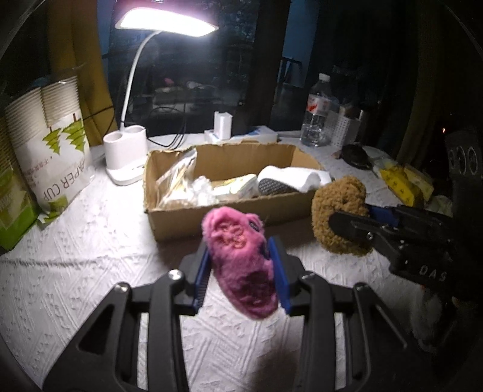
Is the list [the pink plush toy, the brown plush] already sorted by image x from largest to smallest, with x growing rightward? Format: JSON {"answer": "no"}
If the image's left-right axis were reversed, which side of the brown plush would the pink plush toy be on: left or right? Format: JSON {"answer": "right"}
